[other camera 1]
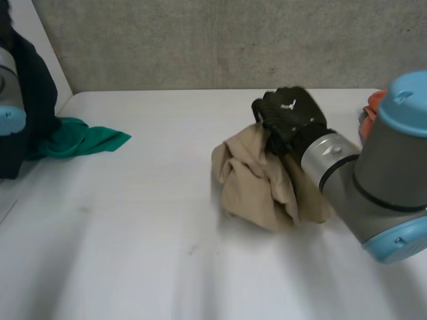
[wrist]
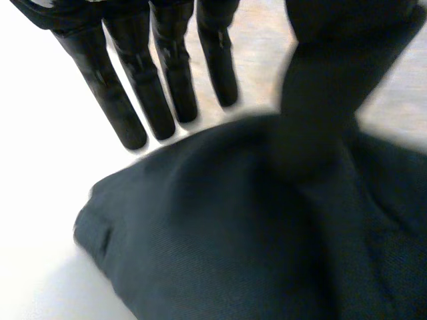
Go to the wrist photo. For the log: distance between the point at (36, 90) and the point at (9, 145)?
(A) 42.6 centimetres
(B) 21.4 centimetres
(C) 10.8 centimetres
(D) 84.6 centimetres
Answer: (C) 10.8 centimetres
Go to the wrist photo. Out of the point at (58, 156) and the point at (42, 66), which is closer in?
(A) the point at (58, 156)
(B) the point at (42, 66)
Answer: (A) the point at (58, 156)
